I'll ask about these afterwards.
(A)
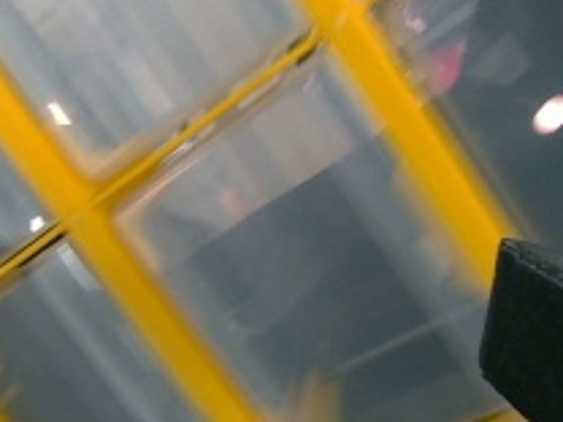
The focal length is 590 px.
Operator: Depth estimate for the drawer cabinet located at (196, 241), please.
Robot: 17.6 centimeters.
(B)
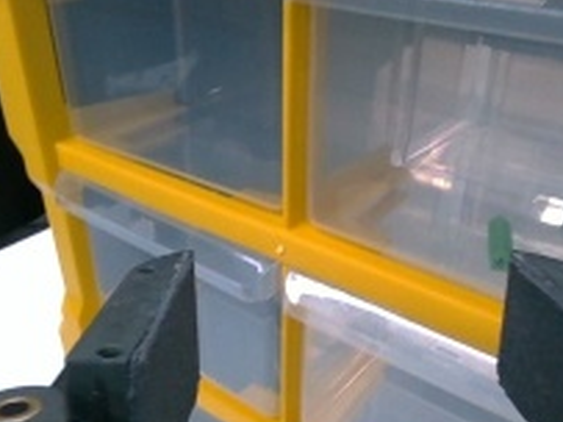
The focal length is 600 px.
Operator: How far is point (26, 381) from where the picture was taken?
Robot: 42.5 centimeters.
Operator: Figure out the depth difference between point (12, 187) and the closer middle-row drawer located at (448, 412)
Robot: 104.8 centimeters.
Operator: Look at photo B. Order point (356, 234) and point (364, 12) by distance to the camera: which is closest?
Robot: Point (364, 12).
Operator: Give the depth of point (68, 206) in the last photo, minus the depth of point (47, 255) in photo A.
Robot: 7.9 centimeters.
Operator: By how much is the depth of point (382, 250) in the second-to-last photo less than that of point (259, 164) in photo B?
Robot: 2.7 centimeters.
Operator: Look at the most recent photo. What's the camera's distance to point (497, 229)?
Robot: 15.1 centimeters.
